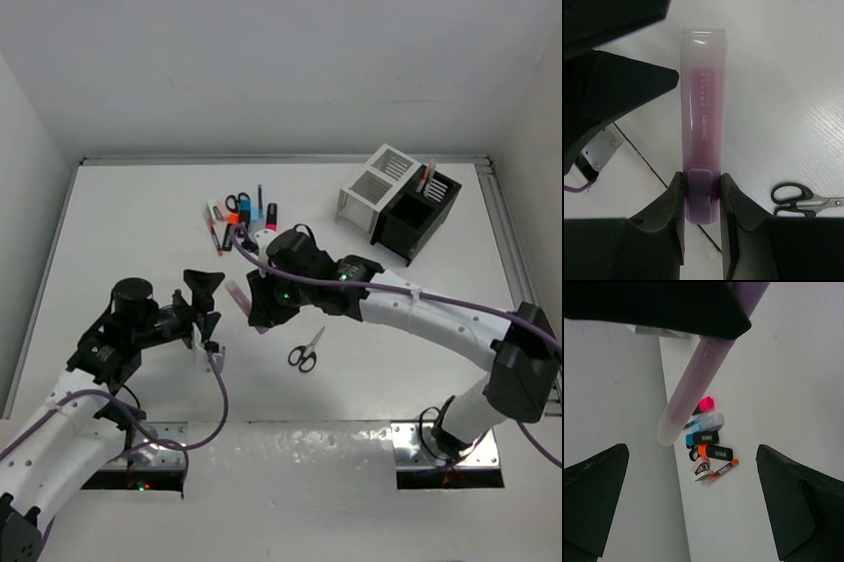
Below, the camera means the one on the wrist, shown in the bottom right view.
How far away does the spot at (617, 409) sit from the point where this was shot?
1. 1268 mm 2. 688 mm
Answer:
2.
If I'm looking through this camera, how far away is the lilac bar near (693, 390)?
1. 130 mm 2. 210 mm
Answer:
1.
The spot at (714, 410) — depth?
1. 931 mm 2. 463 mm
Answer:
2.
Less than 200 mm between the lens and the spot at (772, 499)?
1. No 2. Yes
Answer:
2.
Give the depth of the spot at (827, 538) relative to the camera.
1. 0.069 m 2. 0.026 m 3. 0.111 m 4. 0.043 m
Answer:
1.
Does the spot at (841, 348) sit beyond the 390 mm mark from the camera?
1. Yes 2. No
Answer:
2.
